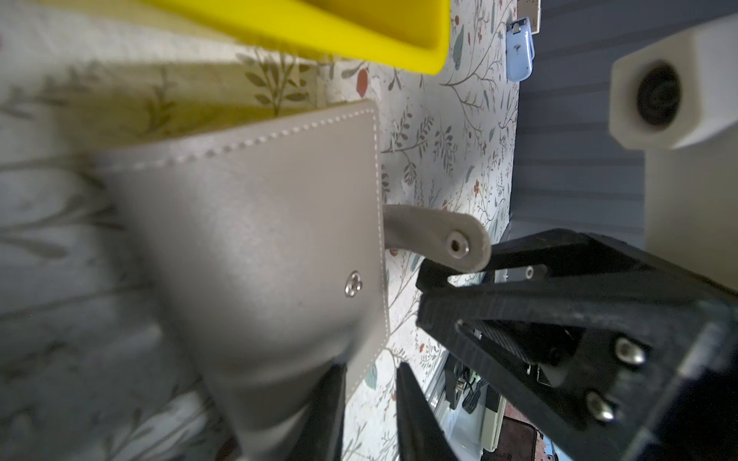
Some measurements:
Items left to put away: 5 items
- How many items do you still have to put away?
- 5 items
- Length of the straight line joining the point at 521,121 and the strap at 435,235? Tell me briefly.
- Straight line: 51.9 cm.
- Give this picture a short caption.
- Gripper beside a grey snap-strap case
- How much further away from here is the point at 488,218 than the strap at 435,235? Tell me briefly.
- Around 26.2 cm deeper.
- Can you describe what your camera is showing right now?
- A black gripper is near a grey stitched case with a snap strap, lying on a cloth with a leaf and branch pattern, with part of a yellow object at the top.
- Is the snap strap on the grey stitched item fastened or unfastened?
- Unfastened
